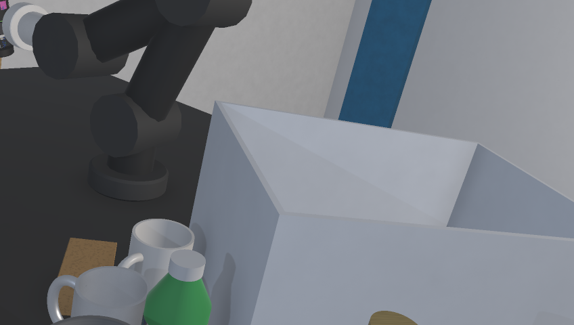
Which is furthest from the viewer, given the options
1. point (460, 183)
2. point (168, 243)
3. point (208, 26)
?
point (460, 183)

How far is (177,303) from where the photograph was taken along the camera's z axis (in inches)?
18.09

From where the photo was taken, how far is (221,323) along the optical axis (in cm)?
53.3

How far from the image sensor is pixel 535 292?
530mm

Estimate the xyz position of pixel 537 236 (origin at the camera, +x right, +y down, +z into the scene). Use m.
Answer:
(0.229, 0.068, 0.505)

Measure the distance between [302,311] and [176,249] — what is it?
0.183 metres

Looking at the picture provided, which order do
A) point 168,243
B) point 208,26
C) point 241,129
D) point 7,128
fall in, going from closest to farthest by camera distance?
point 168,243 < point 241,129 < point 208,26 < point 7,128

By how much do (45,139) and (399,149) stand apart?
63.8 cm

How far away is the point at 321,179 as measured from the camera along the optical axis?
2.490 ft

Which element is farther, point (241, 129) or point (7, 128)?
point (7, 128)

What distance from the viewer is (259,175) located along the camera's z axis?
0.480 metres

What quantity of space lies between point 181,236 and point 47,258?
173mm

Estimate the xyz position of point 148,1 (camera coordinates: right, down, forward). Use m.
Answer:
(-0.191, -0.222, 0.761)

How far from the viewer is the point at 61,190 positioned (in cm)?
83.5

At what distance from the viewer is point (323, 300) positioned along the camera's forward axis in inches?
18.12

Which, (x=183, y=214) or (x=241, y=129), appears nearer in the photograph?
(x=241, y=129)

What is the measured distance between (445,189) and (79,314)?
0.551 metres

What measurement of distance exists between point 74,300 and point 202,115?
927 millimetres

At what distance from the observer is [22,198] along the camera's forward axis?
78.7cm

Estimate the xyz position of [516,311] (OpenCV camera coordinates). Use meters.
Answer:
(0.221, 0.143, 0.532)

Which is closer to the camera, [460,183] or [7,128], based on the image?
[460,183]

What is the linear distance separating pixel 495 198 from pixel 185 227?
0.425 m

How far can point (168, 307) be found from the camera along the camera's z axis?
1.506ft
